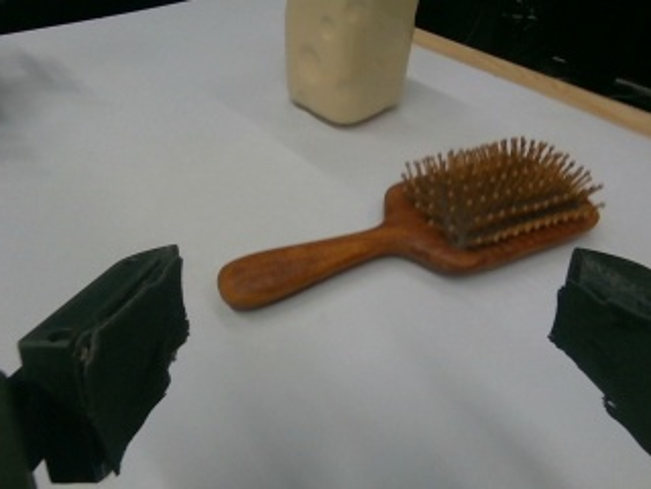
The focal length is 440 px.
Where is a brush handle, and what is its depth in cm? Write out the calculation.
Pixel: (269, 274)
Edge pixels: (220, 292), (400, 232)
Span in pixels = √((400 - 220)² + (292 - 232)²) = 190 px
True span ≈ 10.5 cm
Depth = focal length · true span / span in pixels = 440 · 10.5 / 190 = 24.3 cm
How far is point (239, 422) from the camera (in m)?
0.188
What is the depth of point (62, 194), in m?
0.293
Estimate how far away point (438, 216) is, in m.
0.256
